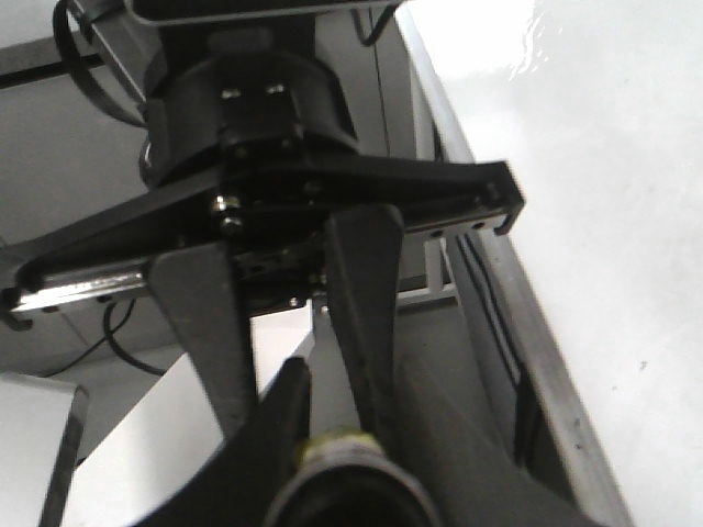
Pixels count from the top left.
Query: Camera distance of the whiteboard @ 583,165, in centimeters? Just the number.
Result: 32.7
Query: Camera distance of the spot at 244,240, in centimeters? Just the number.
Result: 15.2
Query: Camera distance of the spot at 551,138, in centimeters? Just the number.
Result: 35.9
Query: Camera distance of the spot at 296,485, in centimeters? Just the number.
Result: 6.9
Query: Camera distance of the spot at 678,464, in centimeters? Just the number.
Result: 22.3
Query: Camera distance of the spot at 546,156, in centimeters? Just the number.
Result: 35.7
